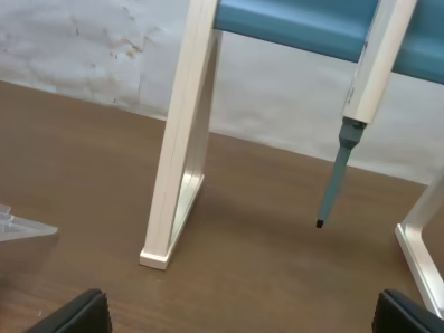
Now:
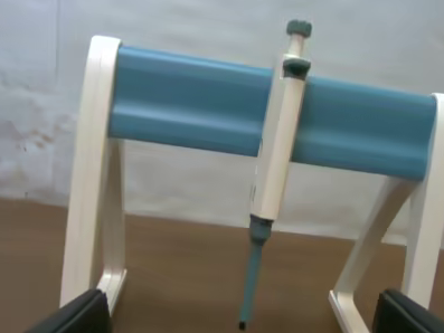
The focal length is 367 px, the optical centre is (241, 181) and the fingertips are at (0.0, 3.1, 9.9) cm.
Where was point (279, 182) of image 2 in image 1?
[379, 87]
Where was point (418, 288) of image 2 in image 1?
out of view
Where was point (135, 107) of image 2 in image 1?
[243, 0]
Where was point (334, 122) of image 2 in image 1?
out of view
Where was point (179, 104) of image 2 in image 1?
[286, 0]
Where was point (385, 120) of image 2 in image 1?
out of view
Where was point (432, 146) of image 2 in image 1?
out of view
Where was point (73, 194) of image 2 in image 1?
[175, 89]
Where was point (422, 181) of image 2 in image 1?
out of view
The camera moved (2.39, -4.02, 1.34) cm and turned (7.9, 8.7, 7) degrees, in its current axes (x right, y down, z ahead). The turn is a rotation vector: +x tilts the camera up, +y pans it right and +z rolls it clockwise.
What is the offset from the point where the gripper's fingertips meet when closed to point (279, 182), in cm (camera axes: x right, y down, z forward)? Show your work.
Match in image 1: (379, 87)
Lens distortion: small
Without the rotation = (379, 87) rotated by (-7.9, -8.7, -7) degrees = (307, 130)
Parallax in y = 130 - 182 = -52 px
Pixels from centre = 130 - 181 = -51 px
Depth = (focal length × move down - pixels from centre × move ahead) / parallax = (367 × (-4.02) - (-51) × 1.34) / (-52) = (-1475.34 - (-68.34)) / (-52) = -1407 / (-52) = 27.1 cm
Right of the camera = (x - centre x) × depth / focal length = (279 - 241) × 27.1 / 367 = 2.8 cm
Down from the camera = (y - centre y) × depth / focal length = (182 - 181) × 27.1 / 367 = 0.1 cm
Offset = (right, down, depth) - fingertips = (2.8, 0.1, 27.1) - (0.0, 3.1, 9.9) = (2.8, -3.0, 17.2) cm
Between the fingers? no
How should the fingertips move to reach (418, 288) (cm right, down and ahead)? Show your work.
Match in image 1: out of view, so can't triangulate
Depth by eye ≈ 29.9 cm
Right of the camera ≈ 14.6 cm
Down from the camera ≈ 8.9 cm
Offset = (right, down, depth) - fingertips = (14.6, 8.9, 29.9) - (0.0, 3.1, 9.9) = (14.6, 5.8, 20.0) cm
Between the fingers? no
